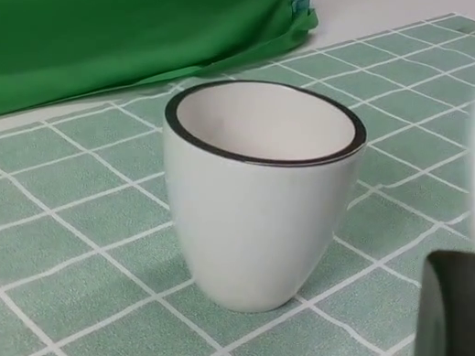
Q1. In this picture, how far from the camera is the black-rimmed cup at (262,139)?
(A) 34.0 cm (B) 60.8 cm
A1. A

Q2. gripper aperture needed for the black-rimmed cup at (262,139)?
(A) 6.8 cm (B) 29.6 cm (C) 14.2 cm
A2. A

